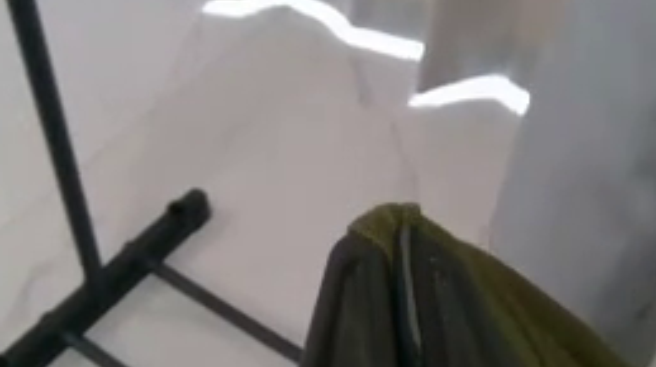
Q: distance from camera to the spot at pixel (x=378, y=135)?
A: Approximately 1.26 m.
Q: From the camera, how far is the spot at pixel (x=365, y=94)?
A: 1.33 m from the camera.
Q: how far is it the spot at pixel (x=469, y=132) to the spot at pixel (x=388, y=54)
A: They're about 0.22 m apart.
